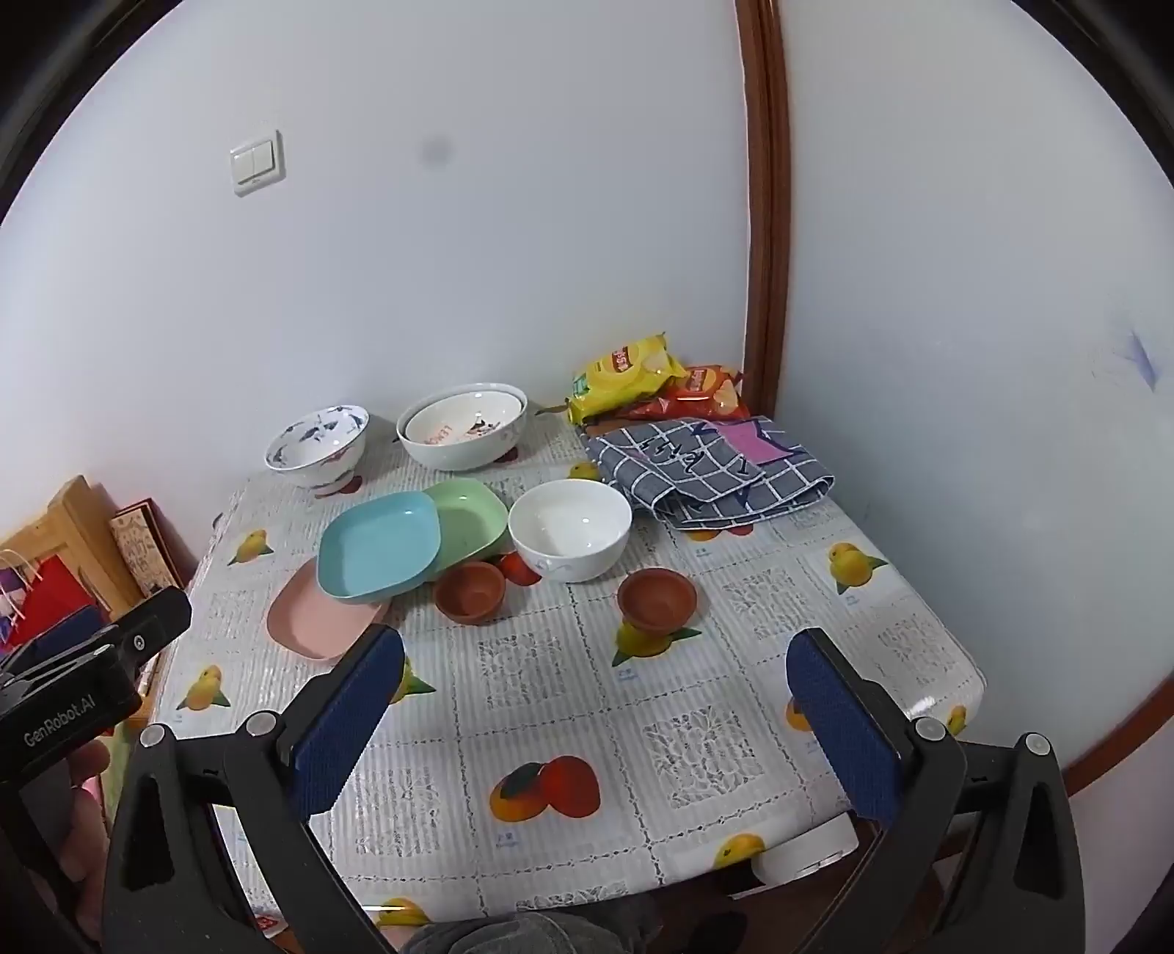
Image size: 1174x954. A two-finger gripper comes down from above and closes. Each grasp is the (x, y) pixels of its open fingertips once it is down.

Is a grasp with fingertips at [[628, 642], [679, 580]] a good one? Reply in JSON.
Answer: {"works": true}

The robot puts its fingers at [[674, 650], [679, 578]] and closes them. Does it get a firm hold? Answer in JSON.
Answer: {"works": true}

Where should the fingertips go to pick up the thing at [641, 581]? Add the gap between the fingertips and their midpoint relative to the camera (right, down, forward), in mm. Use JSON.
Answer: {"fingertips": [[608, 613], [702, 604]], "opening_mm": 90, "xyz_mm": [57, 102, 414]}

